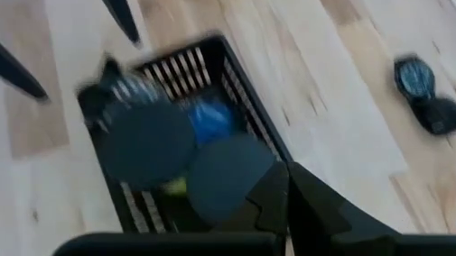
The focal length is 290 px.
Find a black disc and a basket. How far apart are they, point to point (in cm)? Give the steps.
Black disc: pixel (235, 160), depth ≈ 14.2 cm
Basket: pixel (199, 71), depth ≈ 24.2 cm
Difference in the image plane ≈ 7.1 cm
Depth difference = 24.2 - 14.2 = 10.0 cm
Straight-line distance = √(difference in the image plane² + depth difference²) = √(7.1² + 10.0²) = 12.3 cm
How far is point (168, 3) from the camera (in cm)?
29.5
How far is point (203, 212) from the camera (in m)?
0.135
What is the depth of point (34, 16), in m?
0.285
